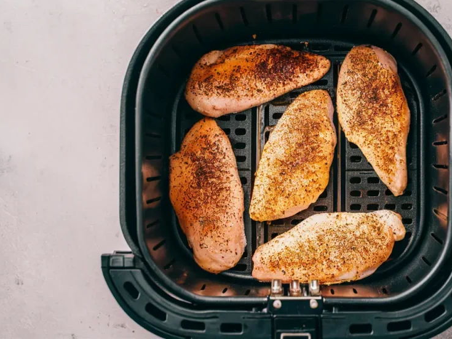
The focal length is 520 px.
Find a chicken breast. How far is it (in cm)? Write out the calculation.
Position in the image: (208, 195)
Edges: (198, 121), (218, 271)
Span in the image = sqrt((218 - 198)**2 + (271 - 121)**2) = 151 px
True span ~ 12.8 cm
Distance from the camera = focal length * true span / span in the image = 520 * 12.8 / 151 = 44.1 cm
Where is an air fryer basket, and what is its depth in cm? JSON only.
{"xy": [253, 126], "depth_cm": 44.9}
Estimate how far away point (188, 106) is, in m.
0.451
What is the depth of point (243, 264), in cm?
44.4
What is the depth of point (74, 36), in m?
0.467
